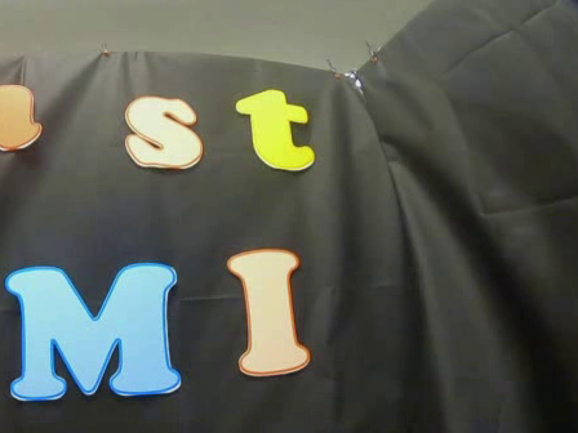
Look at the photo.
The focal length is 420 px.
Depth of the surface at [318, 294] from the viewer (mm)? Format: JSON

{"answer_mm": 974}

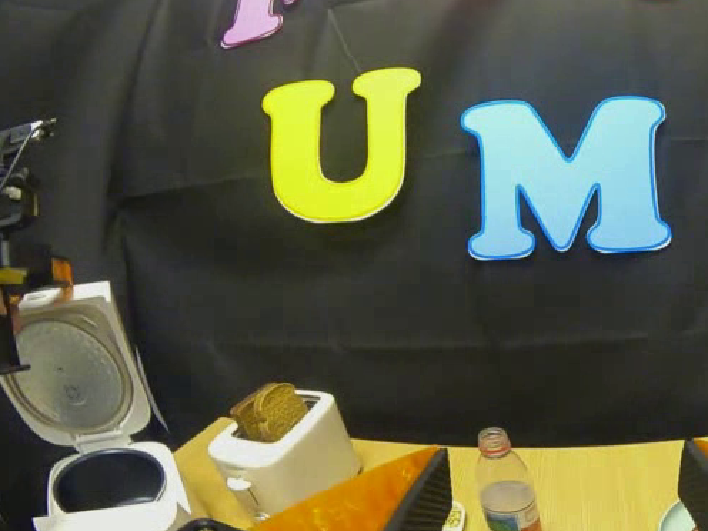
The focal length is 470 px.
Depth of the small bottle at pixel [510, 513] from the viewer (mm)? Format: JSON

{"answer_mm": 398}

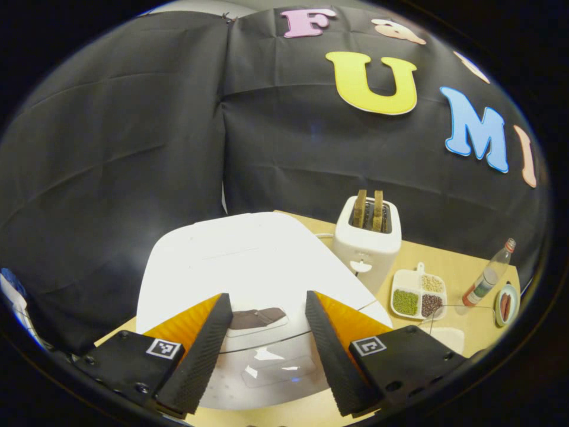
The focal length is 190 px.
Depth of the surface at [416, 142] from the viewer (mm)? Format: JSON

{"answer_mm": 434}

